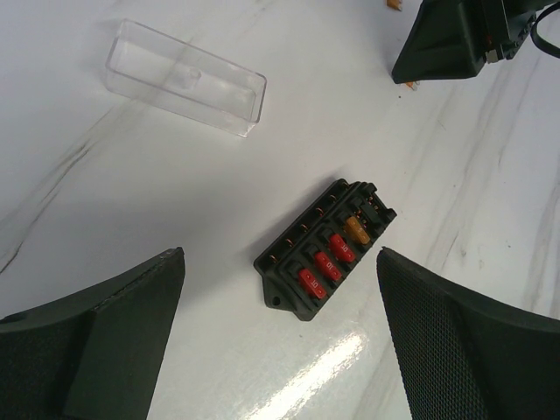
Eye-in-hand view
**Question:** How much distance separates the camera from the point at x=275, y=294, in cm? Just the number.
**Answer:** 21.5

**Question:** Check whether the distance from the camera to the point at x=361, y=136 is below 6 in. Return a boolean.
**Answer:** false

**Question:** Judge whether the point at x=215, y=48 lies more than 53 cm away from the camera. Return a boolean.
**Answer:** false

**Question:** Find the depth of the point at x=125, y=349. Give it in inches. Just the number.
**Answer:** 3.8

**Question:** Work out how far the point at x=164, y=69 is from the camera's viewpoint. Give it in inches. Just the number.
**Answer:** 8.8

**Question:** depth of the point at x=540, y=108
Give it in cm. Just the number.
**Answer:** 41.0

